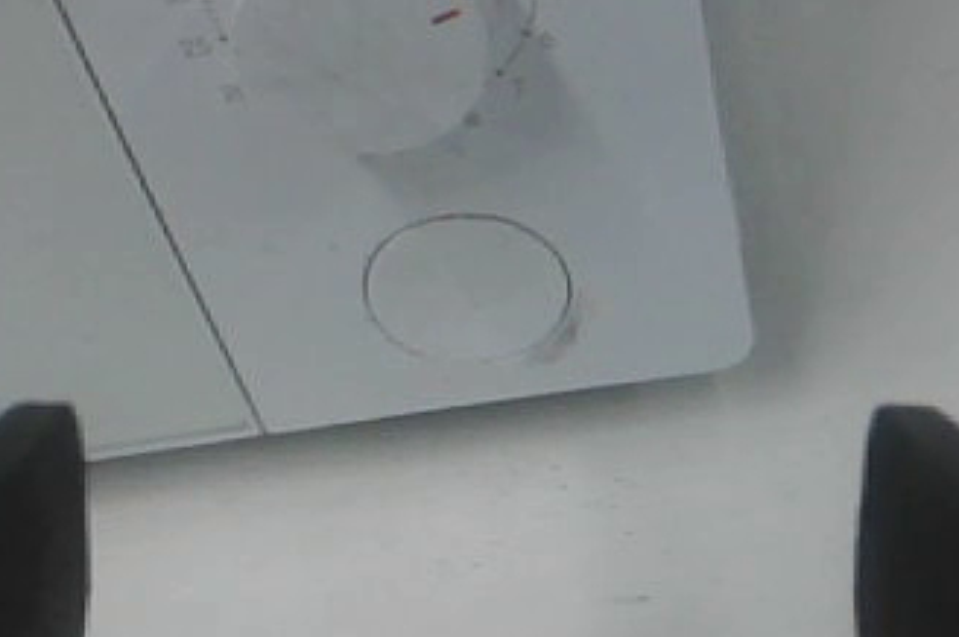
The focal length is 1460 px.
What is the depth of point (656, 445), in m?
0.278
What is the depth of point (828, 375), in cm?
28.2
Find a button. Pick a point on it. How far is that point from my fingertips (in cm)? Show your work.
Where the fingertips would meet: at (476, 502), depth ≈ 12.0 cm
Button: at (469, 293), depth ≈ 25.3 cm
Forward = object depth - fingertip depth = 25.3 - 12.0 = 13.3 cm
Right of the fingertips ≈ -0.1 cm
Down from the fingertips ≈ -0.2 cm
Total distance = √(forward² + right² + down²) = √(13.3² + (-0.1)² + (-0.2)²) = 13.3 cm
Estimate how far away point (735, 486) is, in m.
0.267
